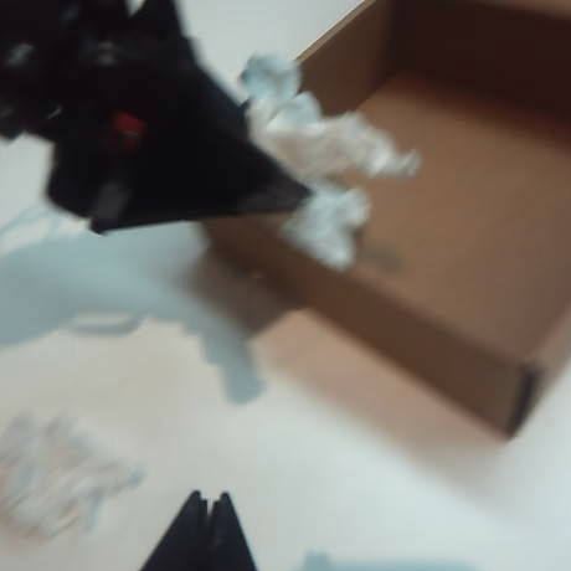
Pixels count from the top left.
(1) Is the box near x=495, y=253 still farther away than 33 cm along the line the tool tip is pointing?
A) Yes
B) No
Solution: B)
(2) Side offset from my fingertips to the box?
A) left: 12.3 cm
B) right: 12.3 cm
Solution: B)
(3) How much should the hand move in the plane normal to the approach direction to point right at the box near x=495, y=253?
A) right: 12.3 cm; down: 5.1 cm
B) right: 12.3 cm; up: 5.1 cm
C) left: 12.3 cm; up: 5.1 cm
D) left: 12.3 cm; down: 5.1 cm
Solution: A)
